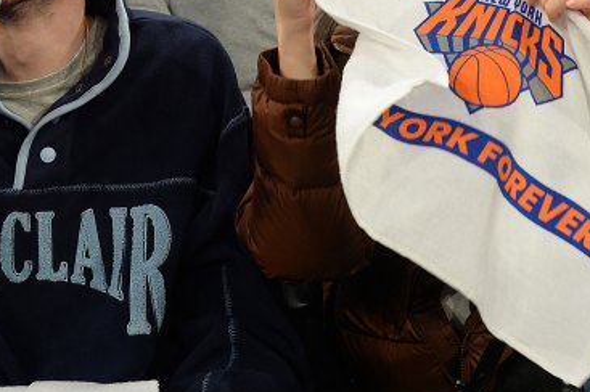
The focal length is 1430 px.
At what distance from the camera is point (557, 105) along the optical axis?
2.37 m

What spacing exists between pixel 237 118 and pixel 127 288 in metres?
0.38

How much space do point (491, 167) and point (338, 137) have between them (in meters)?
0.28

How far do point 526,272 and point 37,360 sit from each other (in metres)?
0.91

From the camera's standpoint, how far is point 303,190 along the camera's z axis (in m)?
2.42

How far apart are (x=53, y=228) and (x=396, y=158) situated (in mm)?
692

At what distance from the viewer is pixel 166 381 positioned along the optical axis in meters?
2.65

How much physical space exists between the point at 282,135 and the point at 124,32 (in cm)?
51

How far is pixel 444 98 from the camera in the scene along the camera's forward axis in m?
2.32

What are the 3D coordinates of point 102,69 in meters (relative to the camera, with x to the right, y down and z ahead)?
(-0.37, -0.24, 2.71)

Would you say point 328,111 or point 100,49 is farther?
point 100,49

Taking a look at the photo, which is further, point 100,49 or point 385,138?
point 100,49

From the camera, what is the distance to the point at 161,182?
2.63 metres

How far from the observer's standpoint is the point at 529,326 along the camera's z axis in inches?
87.7

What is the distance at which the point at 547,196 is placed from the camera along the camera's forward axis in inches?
89.8

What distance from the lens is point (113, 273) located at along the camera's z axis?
258 cm

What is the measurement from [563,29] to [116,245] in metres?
0.88

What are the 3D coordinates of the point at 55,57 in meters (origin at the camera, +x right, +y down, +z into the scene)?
(-0.47, -0.27, 2.77)

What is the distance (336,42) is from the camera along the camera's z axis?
2.66m

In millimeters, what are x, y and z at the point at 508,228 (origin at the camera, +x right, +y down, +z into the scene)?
(337, 52, 2254)
